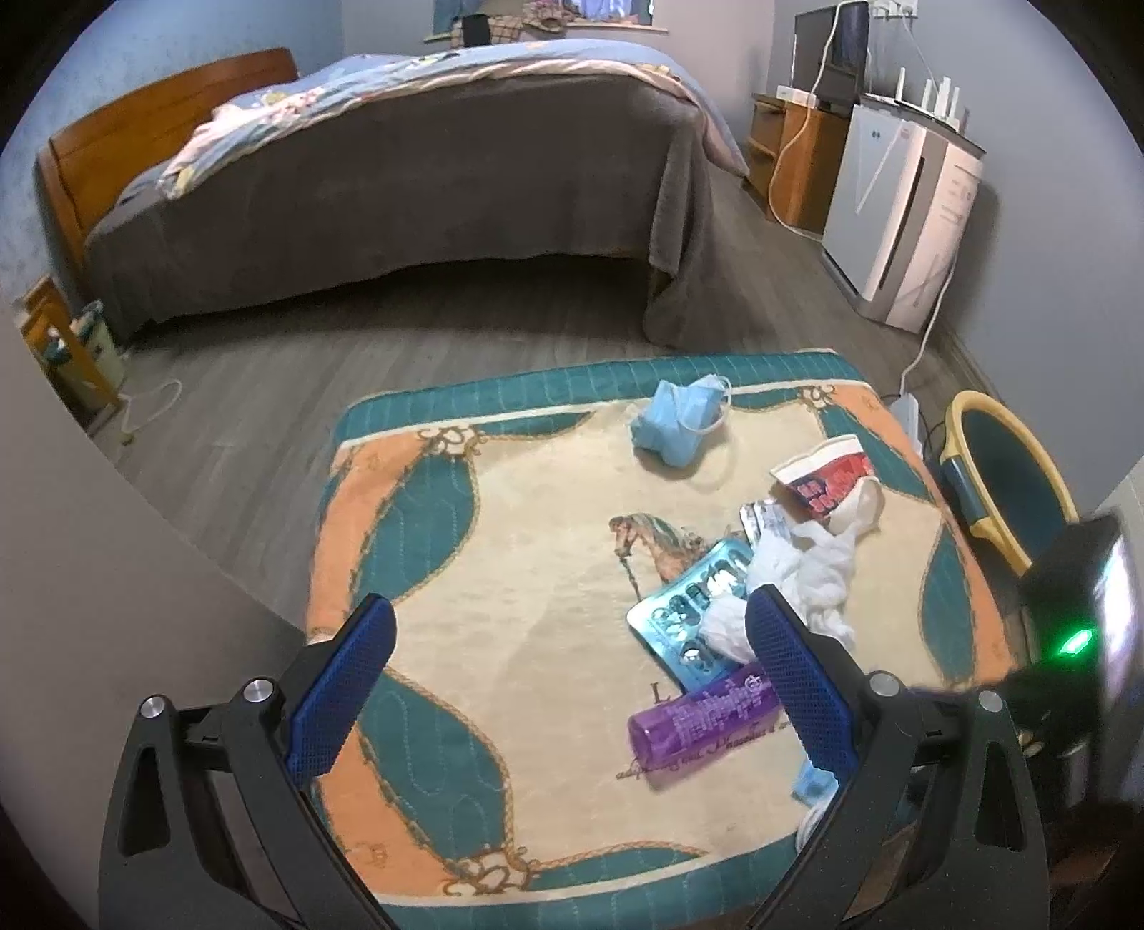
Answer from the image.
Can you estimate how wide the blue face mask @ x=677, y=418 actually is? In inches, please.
I'd estimate 2 inches.
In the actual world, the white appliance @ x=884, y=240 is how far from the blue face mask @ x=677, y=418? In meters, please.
Roughly 0.98 meters.
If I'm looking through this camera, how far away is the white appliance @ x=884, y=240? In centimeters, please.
I'd say 77 centimeters.
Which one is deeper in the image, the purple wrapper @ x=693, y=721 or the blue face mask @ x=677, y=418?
the blue face mask
